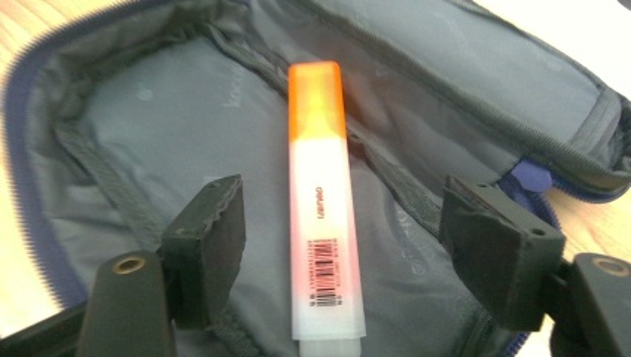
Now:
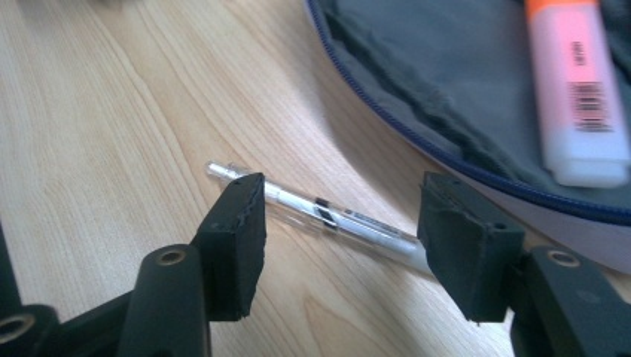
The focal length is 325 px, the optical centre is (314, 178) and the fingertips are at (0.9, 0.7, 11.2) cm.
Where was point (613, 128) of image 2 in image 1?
[343, 299]
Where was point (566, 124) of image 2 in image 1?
[302, 295]
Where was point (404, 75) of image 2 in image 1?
[162, 225]
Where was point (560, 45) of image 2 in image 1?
[307, 191]
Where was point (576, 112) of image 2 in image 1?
[312, 279]
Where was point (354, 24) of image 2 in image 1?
[116, 159]
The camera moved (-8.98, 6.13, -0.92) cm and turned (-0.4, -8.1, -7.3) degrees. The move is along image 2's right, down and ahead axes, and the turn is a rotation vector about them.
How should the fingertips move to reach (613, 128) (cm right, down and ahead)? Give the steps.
In image 1: (343, 299)
Lens distortion: small
With the camera's turn undone = (343, 299) rotated by (0.4, 8.1, 7.3) degrees = (374, 304)
Parallax in x = 374 - 613 = -239 px
Pixels from centre = 374 - 314 = 60 px
Depth = (focal length * move right - pixels from centre * move ahead) / parallax = (325 * (-8.98) - 60 * (-0.92)) / (-239) = (-2918.5 - (-55.2)) / (-239) = -2863.3 / (-239) = 12.0 cm
Right of the camera: about 11.2 cm
Down from the camera: about -1.8 cm
From the fingertips = (right, down, depth) - fingertips = (11.2, -1.8, 12.0) - (0.9, 0.7, 11.2) = (10.3, -2.5, 0.8) cm
Between the fingers? no
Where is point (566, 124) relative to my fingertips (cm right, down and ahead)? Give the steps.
In image 1: (302, 295)
Lens distortion: small
With the camera's turn undone = (302, 295) rotated by (0.4, 8.1, 7.3) degrees = (333, 293)
Parallax in x = 333 - 566 = -233 px
Pixels from centre = 333 - 314 = 19 px
Depth = (focal length * move right - pixels from centre * move ahead) / parallax = (325 * (-8.98) - 19 * (-0.92)) / (-233) = (-2918.5 - (-17.48)) / (-233) = -2901.02 / (-233) = 12.5 cm
Right of the camera = (x - centre x) * depth / focal length = (566 - 314) * 12.5 / 325 = 9.7 cm
Down from the camera = (y - centre y) * depth / focal length = (124 - 178) * 12.5 / 325 = -2.1 cm
From the fingertips = (right, down, depth) - fingertips = (9.7, -2.1, 12.5) - (0.9, 0.7, 11.2) = (8.8, -2.8, 1.3) cm
Between the fingers? no
